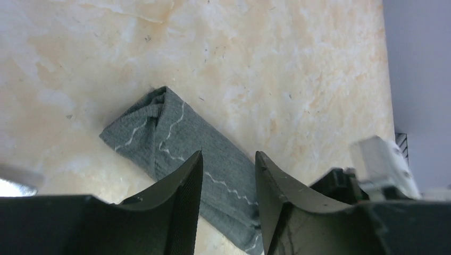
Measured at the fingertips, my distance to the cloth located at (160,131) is 93 mm.
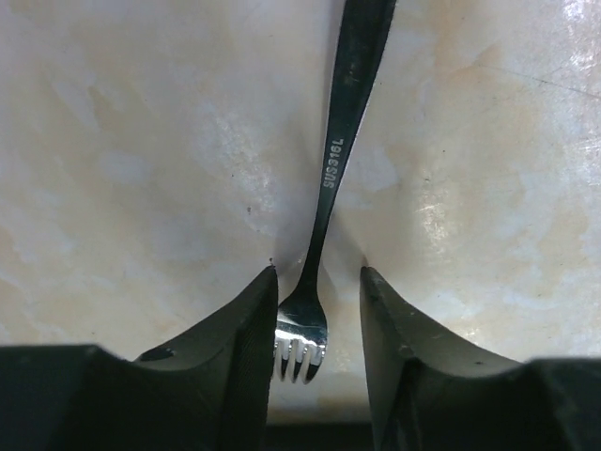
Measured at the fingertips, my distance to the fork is 31 mm.
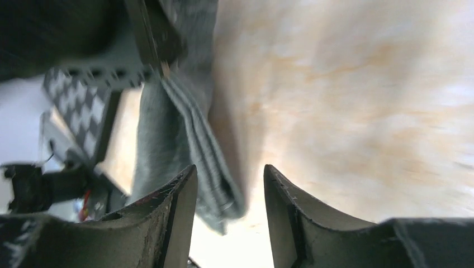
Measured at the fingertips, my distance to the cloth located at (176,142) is 137 mm.
